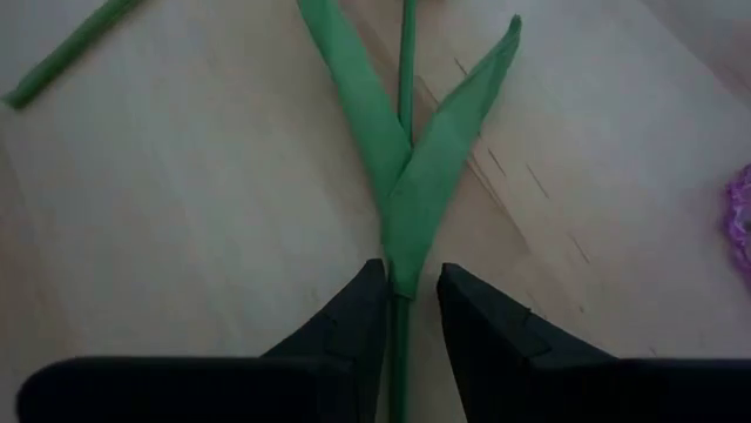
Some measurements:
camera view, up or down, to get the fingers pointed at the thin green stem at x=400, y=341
Move down in the image.
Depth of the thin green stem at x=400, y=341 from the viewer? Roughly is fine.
The camera is 0.10 m from the thin green stem at x=400, y=341.
